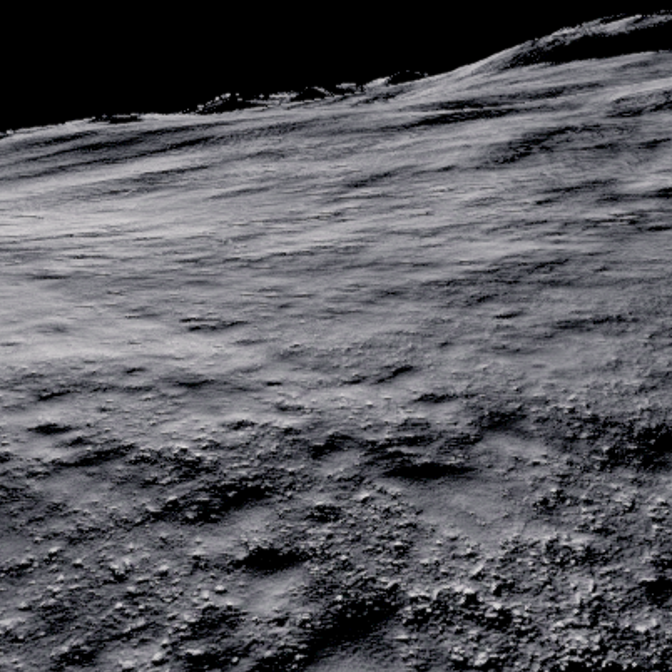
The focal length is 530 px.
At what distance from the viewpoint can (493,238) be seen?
17.5 m

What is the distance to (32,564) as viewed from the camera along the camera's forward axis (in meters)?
5.53

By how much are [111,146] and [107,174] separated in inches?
969

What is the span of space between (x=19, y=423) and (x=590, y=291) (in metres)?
12.0

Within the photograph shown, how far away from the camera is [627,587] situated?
5383 millimetres

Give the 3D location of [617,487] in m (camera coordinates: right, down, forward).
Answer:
(3.57, 1.92, 6.79)

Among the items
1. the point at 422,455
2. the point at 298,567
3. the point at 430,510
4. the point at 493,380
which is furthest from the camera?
the point at 493,380

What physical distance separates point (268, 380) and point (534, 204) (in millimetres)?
15960

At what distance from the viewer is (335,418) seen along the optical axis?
8.21 metres

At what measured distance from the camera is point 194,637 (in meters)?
4.87

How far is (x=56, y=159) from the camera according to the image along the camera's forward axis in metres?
65.7

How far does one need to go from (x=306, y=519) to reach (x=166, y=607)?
1.79 meters

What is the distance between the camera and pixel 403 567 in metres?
5.62

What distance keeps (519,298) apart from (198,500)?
9.05 metres

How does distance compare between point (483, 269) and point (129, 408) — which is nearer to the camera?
point (129, 408)

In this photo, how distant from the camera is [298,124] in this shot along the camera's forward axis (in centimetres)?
6762

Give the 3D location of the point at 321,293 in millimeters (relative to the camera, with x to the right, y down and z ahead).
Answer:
(-366, -1078, 13598)

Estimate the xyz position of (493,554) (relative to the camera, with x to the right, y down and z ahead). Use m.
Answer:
(1.71, 2.37, 5.79)

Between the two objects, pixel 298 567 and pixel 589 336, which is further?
pixel 589 336

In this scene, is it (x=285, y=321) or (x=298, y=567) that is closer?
(x=298, y=567)

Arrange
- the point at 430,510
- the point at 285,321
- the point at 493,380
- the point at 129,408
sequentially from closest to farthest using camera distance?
the point at 430,510 → the point at 129,408 → the point at 493,380 → the point at 285,321

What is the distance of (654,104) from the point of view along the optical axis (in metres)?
48.2

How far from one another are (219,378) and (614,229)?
13986mm
